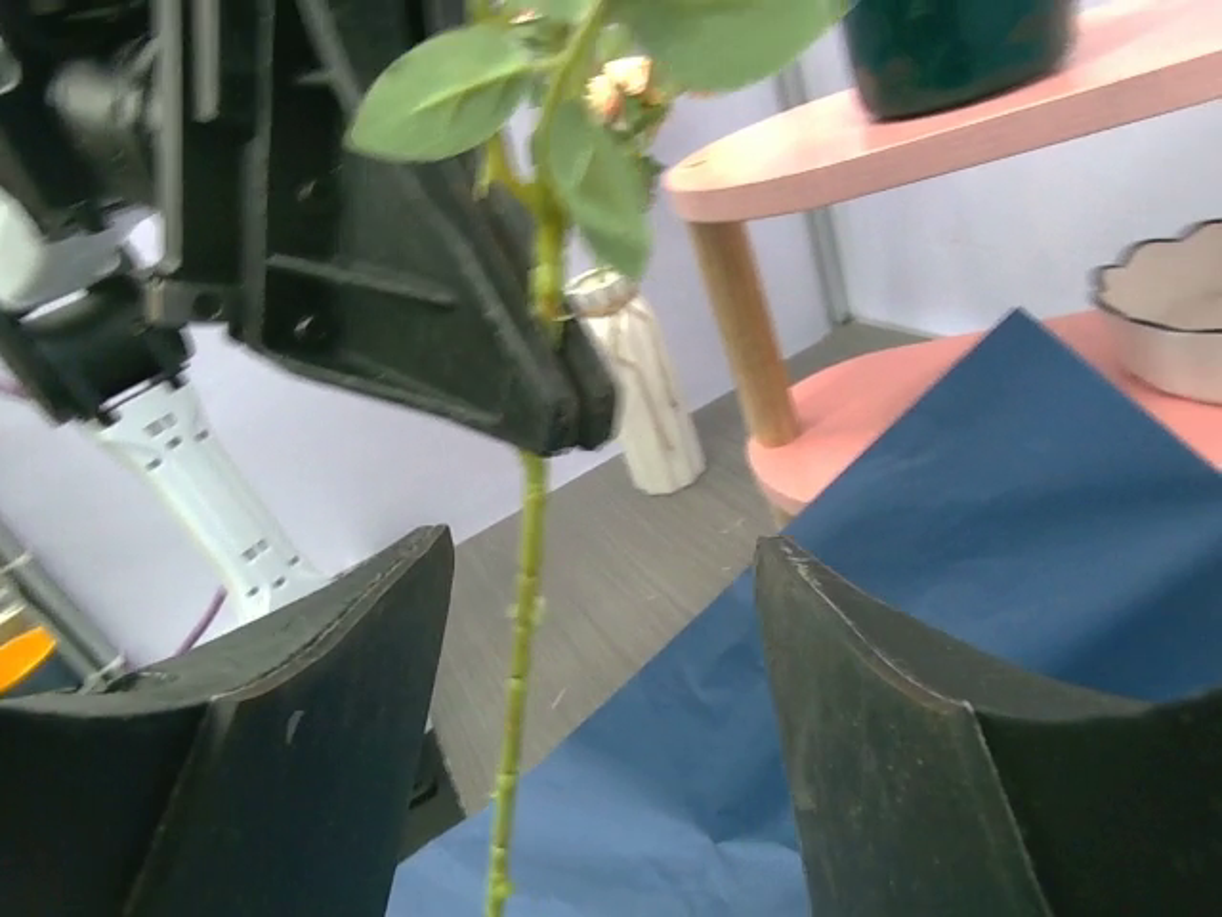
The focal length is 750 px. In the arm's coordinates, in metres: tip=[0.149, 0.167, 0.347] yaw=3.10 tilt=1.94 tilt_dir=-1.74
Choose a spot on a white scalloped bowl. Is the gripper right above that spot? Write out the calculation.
White scalloped bowl: pixel (1159, 295)
Where the gripper would land: (599, 548)
Gap right in the image ≈ 0.276 m
Gap up in the image ≈ 0.276 m
Image right, in the arm's axes = (cos(yaw), sin(yaw)) = (cos(3.10), sin(3.10)) = (-0.999, 0.042)
Image up, in the arm's axes = (-sin(yaw), cos(yaw)) = (-0.042, -0.999)
Move = gap right × image right + gap up × image up = 0.276 × (-0.999, 0.042) + 0.276 × (-0.042, -0.999) = (-0.287, -0.264) m
Goal = tip + move = (0.149, 0.167) + (-0.287, -0.264) = (-0.138, -0.097) m
Length of the move = √((-0.287)² + (-0.264)²) = 0.390 m
Lined up (within 0.02 m)? 0.390 ≥ 0.02, so no
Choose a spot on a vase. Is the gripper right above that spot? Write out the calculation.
Vase: pixel (923, 56)
Where the gripper would land: (599, 548)
Gap right in the image ≈ 0.141 m
Gap up in the image ≈ 0.196 m
Image right, in the arm's axes = (cos(yaw), sin(yaw)) = (cos(3.10), sin(3.10)) = (-0.999, 0.042)
Image up, in the arm's axes = (-sin(yaw), cos(yaw)) = (-0.042, -0.999)
Move = gap right × image right + gap up × image up = 0.141 × (-0.999, 0.042) + 0.196 × (-0.042, -0.999) = (-0.149, -0.190) m
Goal = tip + move = (0.149, 0.167) + (-0.149, -0.190) = (0.000, -0.023) m
Length of the move = √((-0.149)² + (-0.190)²) = 0.241 m
Lined up (within 0.02 m)? 0.241 ≥ 0.02, so no
